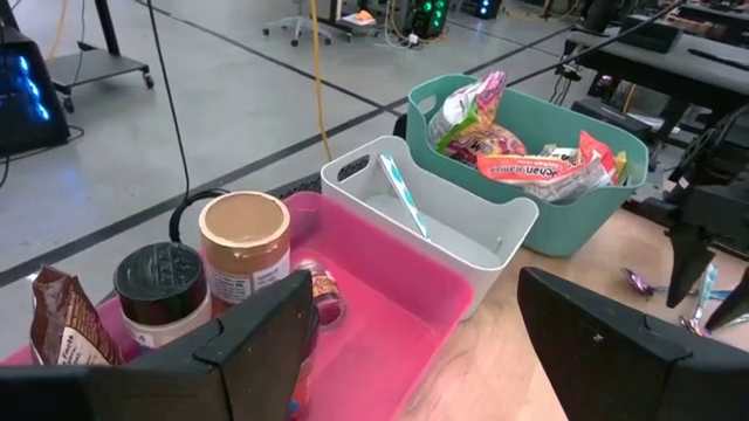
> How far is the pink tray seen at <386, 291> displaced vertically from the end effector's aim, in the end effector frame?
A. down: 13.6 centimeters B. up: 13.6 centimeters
A
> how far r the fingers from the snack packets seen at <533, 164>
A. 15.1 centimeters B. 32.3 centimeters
B
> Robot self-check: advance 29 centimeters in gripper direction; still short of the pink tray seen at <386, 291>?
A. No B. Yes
A
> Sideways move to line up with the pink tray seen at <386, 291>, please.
Left: 0.2 centimeters
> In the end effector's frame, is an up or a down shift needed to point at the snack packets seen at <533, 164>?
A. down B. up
A
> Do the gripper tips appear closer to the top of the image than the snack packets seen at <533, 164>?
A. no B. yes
A
